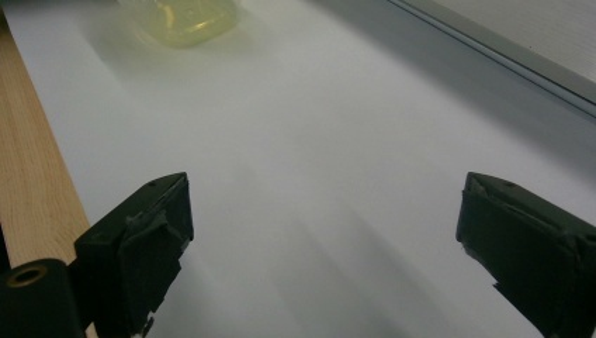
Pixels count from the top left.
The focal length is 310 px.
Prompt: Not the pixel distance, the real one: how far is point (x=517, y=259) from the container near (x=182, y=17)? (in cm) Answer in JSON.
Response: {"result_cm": 24.9}

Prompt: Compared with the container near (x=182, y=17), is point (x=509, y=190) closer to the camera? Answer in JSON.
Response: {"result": true}

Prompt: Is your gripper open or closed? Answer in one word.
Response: Open

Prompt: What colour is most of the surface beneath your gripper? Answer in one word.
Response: White

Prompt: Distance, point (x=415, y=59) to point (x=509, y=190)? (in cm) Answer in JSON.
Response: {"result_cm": 14.3}

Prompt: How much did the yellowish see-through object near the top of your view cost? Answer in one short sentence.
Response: I can't tell its price from what I see.

